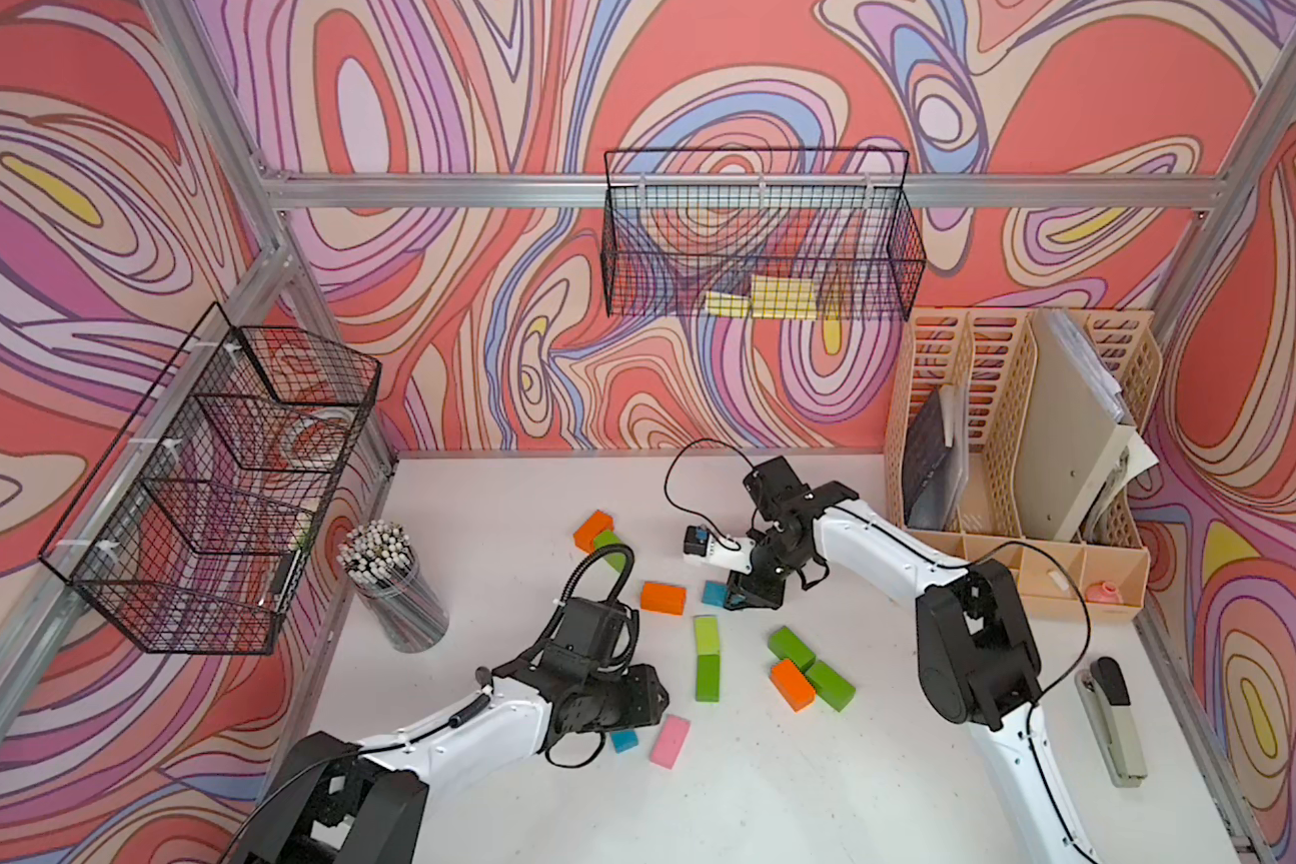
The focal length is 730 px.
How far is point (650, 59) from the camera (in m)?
0.828
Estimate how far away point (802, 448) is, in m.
1.275
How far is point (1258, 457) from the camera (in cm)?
88.2
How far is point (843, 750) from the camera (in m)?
0.917
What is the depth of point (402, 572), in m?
0.881
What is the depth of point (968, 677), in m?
0.638
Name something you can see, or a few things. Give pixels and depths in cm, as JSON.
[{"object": "green block", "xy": [707, 670], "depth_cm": 97.3}, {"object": "dark tablet in organizer", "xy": [935, 482], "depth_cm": 106.3}, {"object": "white folder in organizer", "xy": [1078, 446], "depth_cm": 88.3}, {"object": "green block", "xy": [785, 643], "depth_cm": 98.8}, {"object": "green block", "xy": [835, 690], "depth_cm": 94.0}, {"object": "pink block", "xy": [672, 733], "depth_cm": 92.1}]
